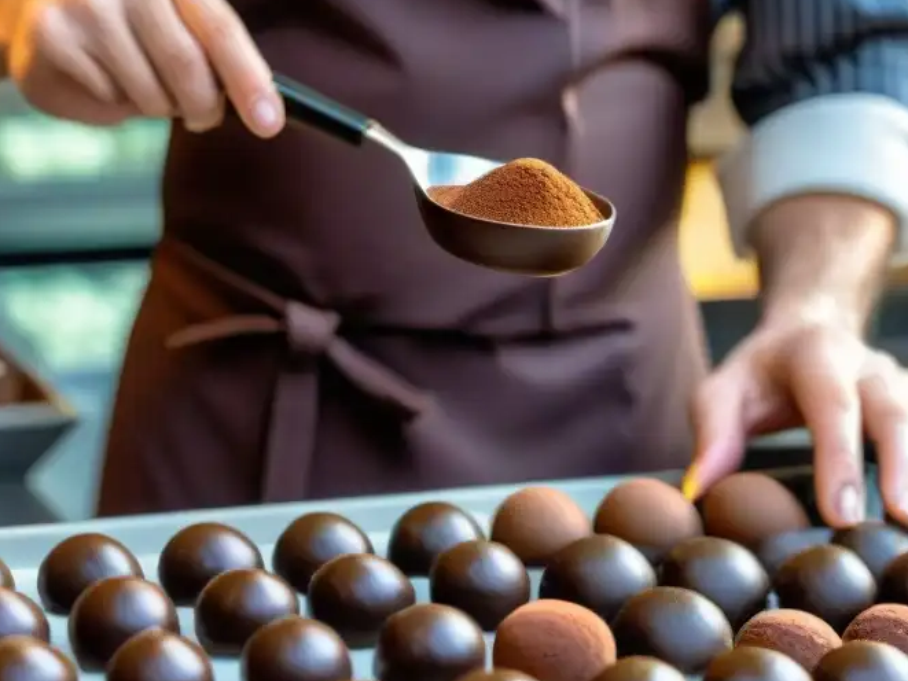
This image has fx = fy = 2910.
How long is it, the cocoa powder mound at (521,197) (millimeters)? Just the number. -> 53
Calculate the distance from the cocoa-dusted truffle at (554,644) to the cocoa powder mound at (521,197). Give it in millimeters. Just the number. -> 162
